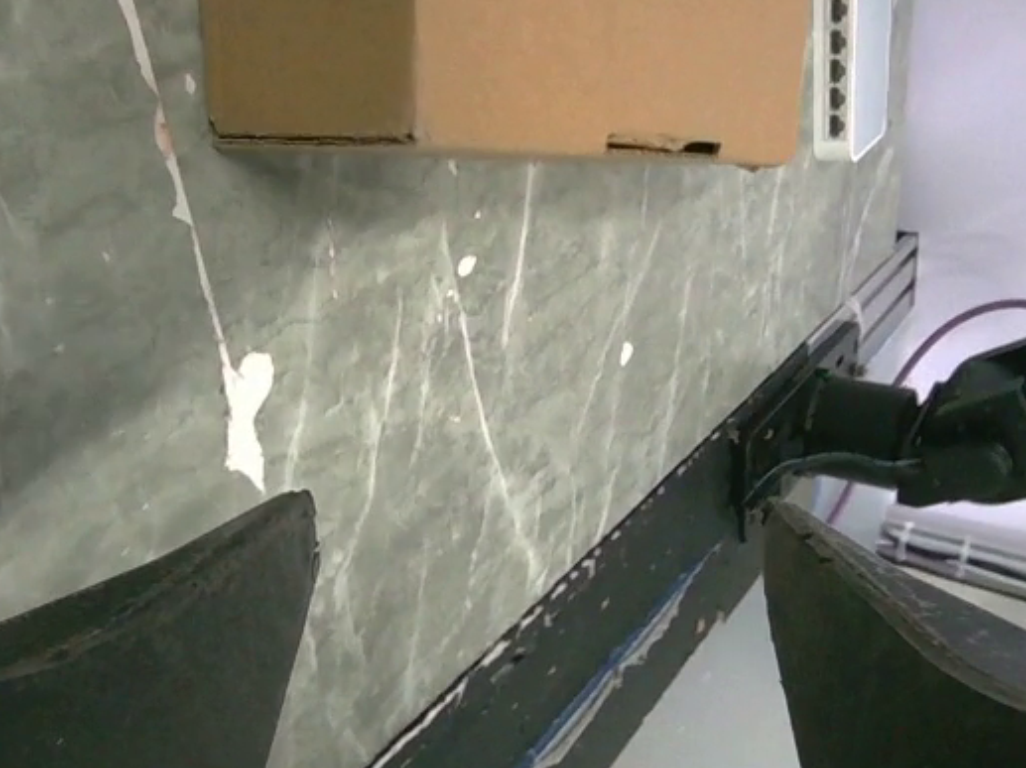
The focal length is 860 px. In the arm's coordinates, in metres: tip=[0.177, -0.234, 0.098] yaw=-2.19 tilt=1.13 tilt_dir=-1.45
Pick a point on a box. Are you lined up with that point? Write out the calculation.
Box: at (441, 42)
Spot straight below the gripper: (220, 439)
Gap right in the image ≈ 0.003 m
Gap up in the image ≈ 0.080 m
Image right, in the arm's axes = (cos(yaw), sin(yaw)) = (cos(-2.19), sin(-2.19)) = (-0.580, -0.814)
Image up, in the arm's axes = (-sin(yaw), cos(yaw)) = (0.814, -0.580)
Move = gap right × image right + gap up × image up = 0.003 × (-0.580, -0.814) + 0.080 × (0.814, -0.580) = (0.063, -0.049) m
Target = tip + move = (0.177, -0.234) + (0.063, -0.049) = (0.240, -0.283) m
Distance to move = √(0.063² + (-0.049)²) = 0.080 m
Lined up (within 0.02 m)? 0.080 ≥ 0.02, so no
